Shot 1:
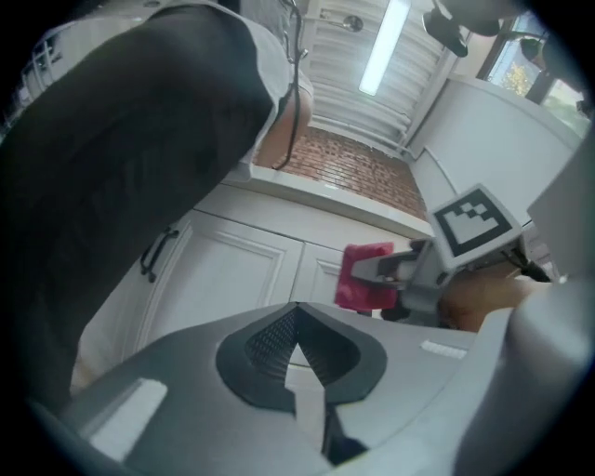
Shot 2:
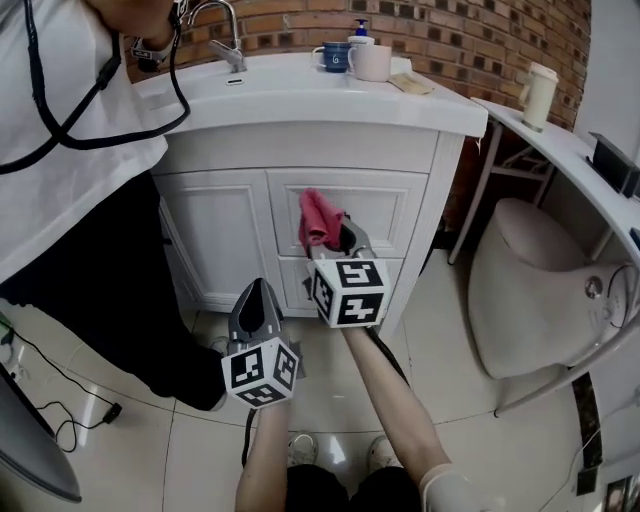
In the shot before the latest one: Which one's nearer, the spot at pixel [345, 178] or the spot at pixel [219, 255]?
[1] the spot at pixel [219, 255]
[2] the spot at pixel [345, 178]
[1]
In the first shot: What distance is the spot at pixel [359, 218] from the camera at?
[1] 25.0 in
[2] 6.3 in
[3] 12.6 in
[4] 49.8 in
[3]
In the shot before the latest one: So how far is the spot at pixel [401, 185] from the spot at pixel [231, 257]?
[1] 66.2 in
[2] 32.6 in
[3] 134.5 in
[1]
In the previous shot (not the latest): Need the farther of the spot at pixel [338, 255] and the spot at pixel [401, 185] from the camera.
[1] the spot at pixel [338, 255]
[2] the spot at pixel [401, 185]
[2]
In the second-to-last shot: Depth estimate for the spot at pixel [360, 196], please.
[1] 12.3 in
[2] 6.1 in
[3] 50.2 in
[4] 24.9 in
[1]
